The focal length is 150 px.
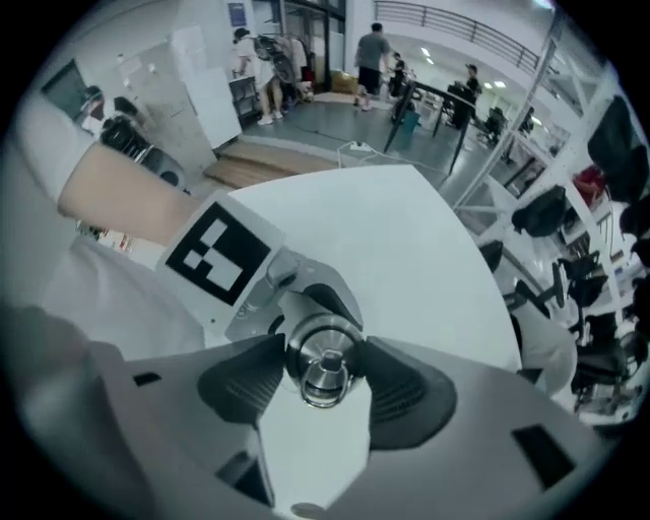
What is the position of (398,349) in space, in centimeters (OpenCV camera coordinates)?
(3.6, 4.5, 6.8)

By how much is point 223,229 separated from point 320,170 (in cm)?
141.8

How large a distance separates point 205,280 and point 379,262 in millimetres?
253

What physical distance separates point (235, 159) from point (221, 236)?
2.202 m

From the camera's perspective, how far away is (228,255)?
90mm

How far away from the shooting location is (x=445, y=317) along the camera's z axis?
0.224 metres

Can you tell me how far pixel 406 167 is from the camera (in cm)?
40.7

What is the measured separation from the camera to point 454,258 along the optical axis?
0.273m

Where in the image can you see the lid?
(323,358)

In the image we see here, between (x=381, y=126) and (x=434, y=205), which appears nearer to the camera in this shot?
(x=434, y=205)

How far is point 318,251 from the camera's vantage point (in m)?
0.278

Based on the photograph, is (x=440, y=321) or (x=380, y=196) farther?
(x=380, y=196)

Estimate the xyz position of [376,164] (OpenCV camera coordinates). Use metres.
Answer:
(0.433, -0.866, 1.195)

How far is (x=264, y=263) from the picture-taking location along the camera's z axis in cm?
10.7

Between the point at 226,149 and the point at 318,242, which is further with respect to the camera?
the point at 226,149

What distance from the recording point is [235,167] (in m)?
1.485

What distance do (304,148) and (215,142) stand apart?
4.252 feet

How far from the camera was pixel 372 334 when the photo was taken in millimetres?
215
